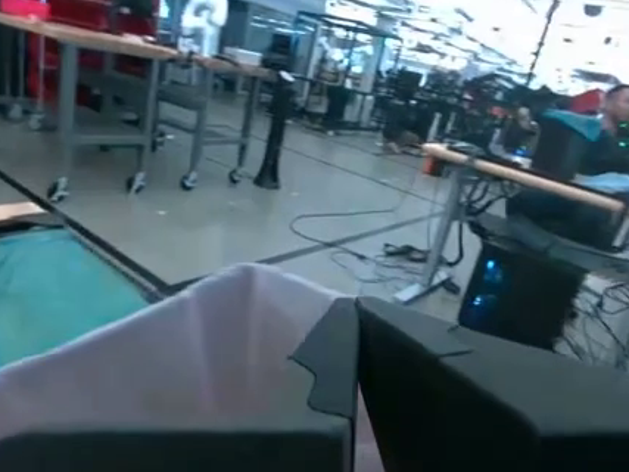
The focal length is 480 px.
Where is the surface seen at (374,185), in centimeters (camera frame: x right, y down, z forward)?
(64.4, -54.4, 513.4)

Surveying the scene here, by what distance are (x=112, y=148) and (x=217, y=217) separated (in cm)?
145.8

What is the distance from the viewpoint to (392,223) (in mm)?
4118

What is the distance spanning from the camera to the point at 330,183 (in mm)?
4799

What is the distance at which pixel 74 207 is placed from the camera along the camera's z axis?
2.943m

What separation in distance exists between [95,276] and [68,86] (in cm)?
268.5

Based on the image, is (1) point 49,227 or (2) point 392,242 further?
(2) point 392,242

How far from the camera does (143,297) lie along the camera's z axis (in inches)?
24.84

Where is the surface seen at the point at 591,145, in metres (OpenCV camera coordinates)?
(1.199, -0.393, 2.073)

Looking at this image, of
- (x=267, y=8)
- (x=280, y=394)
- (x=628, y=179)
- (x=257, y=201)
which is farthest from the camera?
(x=267, y=8)

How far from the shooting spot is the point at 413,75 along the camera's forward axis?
5.531 meters

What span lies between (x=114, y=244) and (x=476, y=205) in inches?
80.87

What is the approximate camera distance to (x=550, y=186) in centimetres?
208.3

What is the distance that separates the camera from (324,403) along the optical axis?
0.204 ft

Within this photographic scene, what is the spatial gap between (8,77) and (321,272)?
315.9 centimetres

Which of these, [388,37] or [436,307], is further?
[388,37]

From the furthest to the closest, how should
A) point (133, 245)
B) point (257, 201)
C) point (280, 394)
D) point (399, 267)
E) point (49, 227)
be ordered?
point (257, 201), point (399, 267), point (133, 245), point (49, 227), point (280, 394)

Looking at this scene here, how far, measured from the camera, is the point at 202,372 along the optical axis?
28.7cm

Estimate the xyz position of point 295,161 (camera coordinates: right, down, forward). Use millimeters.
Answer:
(-215, -824, 5296)

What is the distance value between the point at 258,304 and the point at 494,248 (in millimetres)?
2362

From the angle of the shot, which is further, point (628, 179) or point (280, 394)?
point (628, 179)

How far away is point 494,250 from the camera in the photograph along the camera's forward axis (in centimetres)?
245.9

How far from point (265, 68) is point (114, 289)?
141.46 inches
